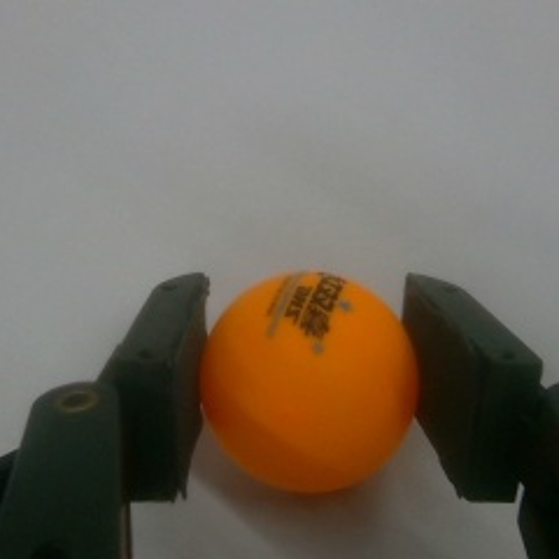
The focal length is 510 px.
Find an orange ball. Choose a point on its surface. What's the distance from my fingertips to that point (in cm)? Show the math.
Where the fingertips would meet: pixel (299, 318), depth ≈ 11.2 cm
Orange ball: pixel (308, 385), depth ≈ 6.8 cm
Forward = object depth - fingertip depth = 6.8 - 11.2 = -4.4 cm
Right of the fingertips ≈ -0.2 cm
Down from the fingertips ≈ 0.6 cm
Straight-line distance = √(forward² + right² + down²) = √((-4.4)² + (-0.2)² + 0.6²) = 4.4 cm
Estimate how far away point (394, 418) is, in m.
0.07
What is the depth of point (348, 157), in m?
0.15
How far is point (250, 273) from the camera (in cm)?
13.2
